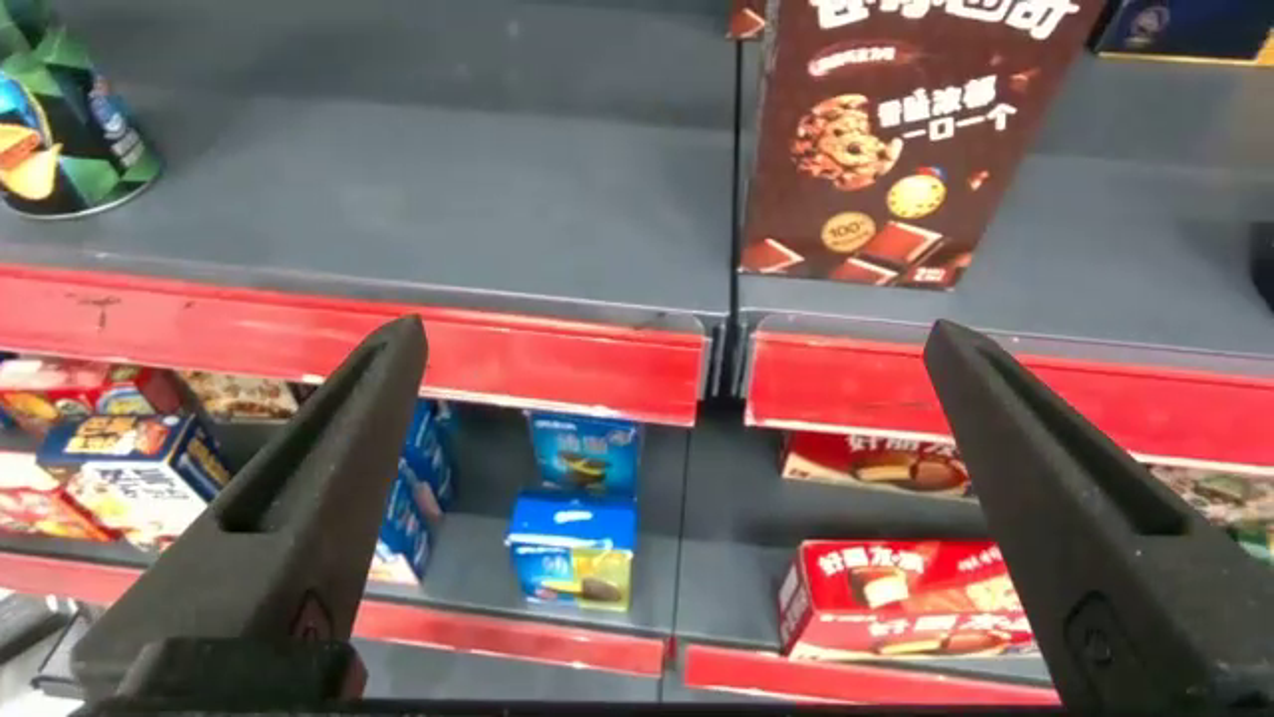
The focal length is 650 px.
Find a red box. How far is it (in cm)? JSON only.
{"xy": [882, 598], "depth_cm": 48.8}
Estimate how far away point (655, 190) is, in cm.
31.3
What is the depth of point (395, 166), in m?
0.324
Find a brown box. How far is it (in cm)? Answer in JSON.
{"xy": [908, 82], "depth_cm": 20.4}
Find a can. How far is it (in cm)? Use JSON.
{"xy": [76, 156], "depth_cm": 28.3}
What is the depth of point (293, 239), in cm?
28.8
